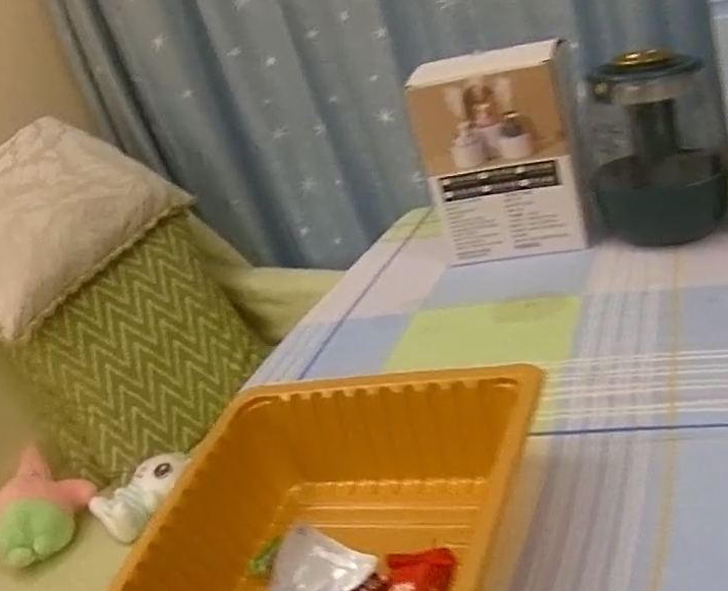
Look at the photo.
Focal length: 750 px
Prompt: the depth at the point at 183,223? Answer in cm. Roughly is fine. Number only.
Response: 141

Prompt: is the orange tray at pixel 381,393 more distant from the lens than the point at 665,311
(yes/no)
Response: no

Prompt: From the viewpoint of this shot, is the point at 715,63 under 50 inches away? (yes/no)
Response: yes

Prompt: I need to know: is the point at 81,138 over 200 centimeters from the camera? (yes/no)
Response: no

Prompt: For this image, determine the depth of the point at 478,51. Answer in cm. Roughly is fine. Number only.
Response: 104

